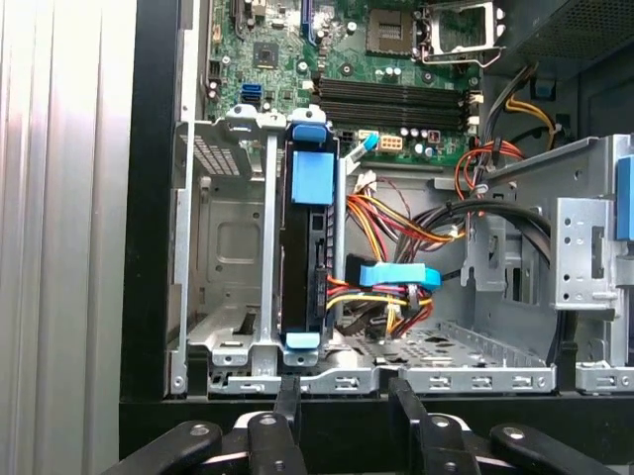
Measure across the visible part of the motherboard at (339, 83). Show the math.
Real size ≈ 23.9 cm
Edge pixels: (208, 83), (478, 83)
Size in the image = 478 - 208 = 270 px
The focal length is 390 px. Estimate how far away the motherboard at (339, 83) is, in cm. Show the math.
Distance from the camera = focal length × real size / size in the image = 390 × 23.9 / 270 = 34.5 cm
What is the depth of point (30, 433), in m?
0.33
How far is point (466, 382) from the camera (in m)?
0.19
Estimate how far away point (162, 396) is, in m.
0.17
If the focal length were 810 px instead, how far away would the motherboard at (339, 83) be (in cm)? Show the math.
Distance from the camera = focal length × real size / size in the image = 810 × 23.9 / 270 = 71.7 cm
